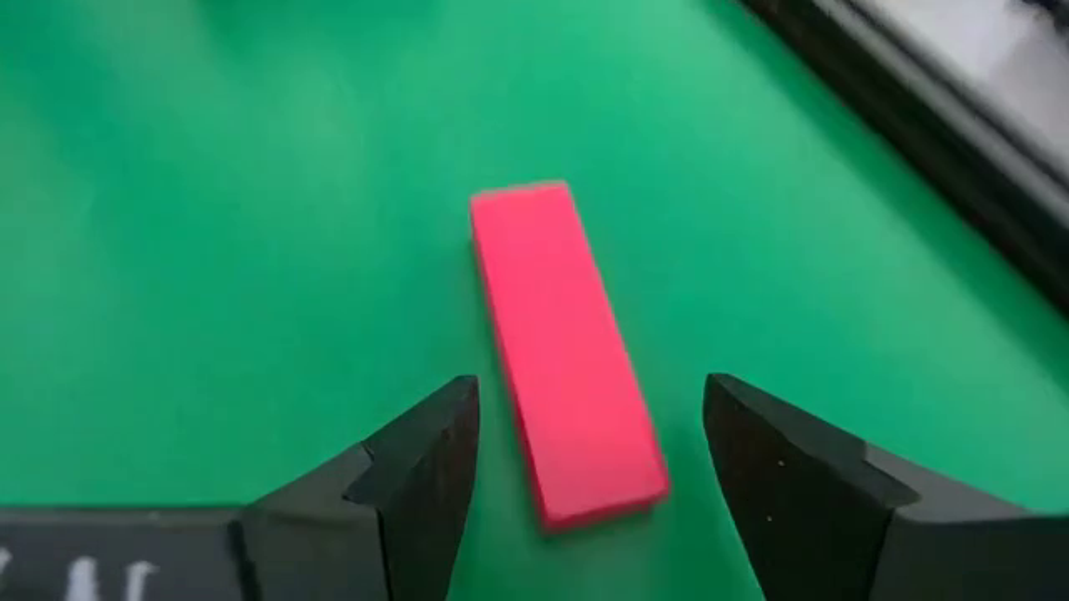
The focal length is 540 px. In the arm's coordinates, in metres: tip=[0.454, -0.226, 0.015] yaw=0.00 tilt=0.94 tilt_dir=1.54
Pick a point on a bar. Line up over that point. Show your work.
Bar: at (565, 348)
Spot straight below the gripper: (587, 397)
Offset right in the picture ≈ -0.004 m
Offset up in the picture ≈ 0.011 m
Picture right, in the arm's axes = (cos(yaw), sin(yaw)) = (cos(0.00), sin(0.00)) = (1.000, 0.000)
Picture up, in the arm's axes = (-sin(yaw), cos(yaw)) = (0.000, 1.000)
Move = offset right * picture right + offset up * picture up = -0.004 * (1.000, 0.000) + 0.011 * (0.000, 1.000) = (-0.004, 0.011) m
Target = tip + move = (0.454, -0.226) + (-0.004, 0.011) = (0.450, -0.215) m
Distance to move = sqrt((-0.004)^2 + 0.011^2) = 0.012 m
Lined up already (within 0.02 m)? 0.012 < 0.02, so yes
